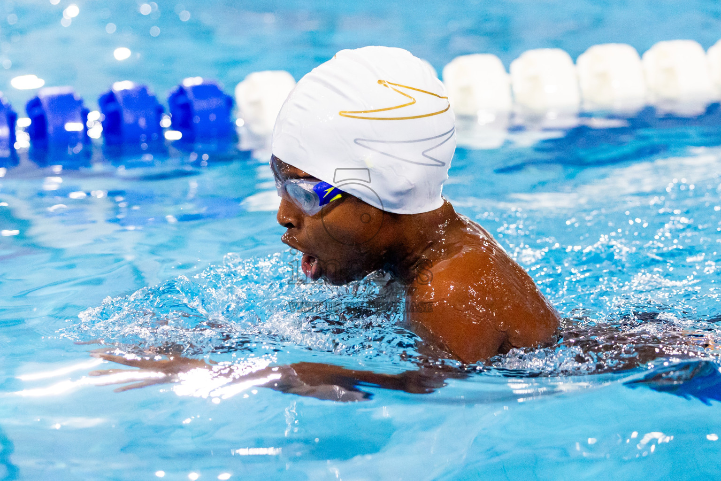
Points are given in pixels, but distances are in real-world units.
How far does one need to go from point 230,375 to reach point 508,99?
971 centimetres

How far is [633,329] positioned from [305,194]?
1.33 m

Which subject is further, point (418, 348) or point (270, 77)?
point (270, 77)

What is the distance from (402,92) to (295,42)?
545 inches

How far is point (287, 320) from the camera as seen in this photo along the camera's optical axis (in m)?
4.84

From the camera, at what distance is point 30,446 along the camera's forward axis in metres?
3.57

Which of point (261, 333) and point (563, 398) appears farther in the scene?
point (261, 333)

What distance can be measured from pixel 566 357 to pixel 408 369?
1.79 ft

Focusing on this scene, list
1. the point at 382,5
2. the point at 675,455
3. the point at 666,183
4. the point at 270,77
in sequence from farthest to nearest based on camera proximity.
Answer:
the point at 382,5 > the point at 270,77 > the point at 666,183 > the point at 675,455

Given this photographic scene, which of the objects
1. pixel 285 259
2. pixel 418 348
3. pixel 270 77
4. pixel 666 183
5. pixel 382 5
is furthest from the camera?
pixel 382 5

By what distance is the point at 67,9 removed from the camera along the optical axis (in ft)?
61.3

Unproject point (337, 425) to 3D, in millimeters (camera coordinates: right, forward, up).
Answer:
(-62, 3723, -504)

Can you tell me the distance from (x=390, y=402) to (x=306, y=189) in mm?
688

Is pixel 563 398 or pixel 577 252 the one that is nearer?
pixel 563 398

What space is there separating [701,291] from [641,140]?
526 cm

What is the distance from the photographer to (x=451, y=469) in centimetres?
346

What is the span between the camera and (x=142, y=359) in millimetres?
4227

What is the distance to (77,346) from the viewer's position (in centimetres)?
450

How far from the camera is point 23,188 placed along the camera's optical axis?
8984mm

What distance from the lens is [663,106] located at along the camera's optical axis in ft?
42.9

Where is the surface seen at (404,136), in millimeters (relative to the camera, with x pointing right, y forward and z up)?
(129, 4008, 304)

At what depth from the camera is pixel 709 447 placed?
3578mm

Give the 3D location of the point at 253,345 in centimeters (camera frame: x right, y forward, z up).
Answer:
(-34, 439, -34)
